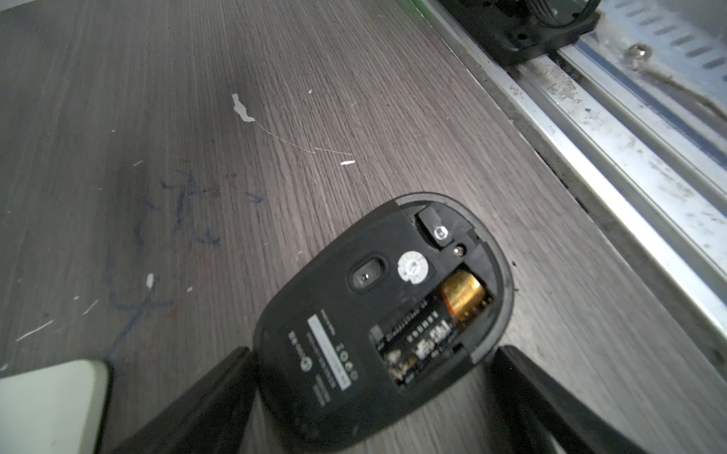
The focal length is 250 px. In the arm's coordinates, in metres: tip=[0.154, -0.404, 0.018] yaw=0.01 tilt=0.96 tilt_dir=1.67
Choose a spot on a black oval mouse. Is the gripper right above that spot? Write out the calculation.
Black oval mouse: at (407, 254)
Spot straight below the gripper: (370, 361)
Error right in the image ≈ 0.016 m
Error up in the image ≈ 0.030 m
Image right, in the arm's axes = (cos(yaw), sin(yaw)) = (cos(0.01), sin(0.01)) = (1.000, 0.010)
Image up, in the arm's axes = (-sin(yaw), cos(yaw)) = (-0.010, 1.000)
Move = error right · image right + error up · image up = 0.016 · (1.000, 0.010) + 0.030 · (-0.010, 1.000) = (0.016, 0.030) m
Goal = tip + move = (0.154, -0.404) + (0.016, 0.030) = (0.170, -0.374) m
Distance to move = √(0.016² + 0.030²) = 0.034 m
Lined up (within 0.02 m)? 0.034 ≥ 0.02, so no
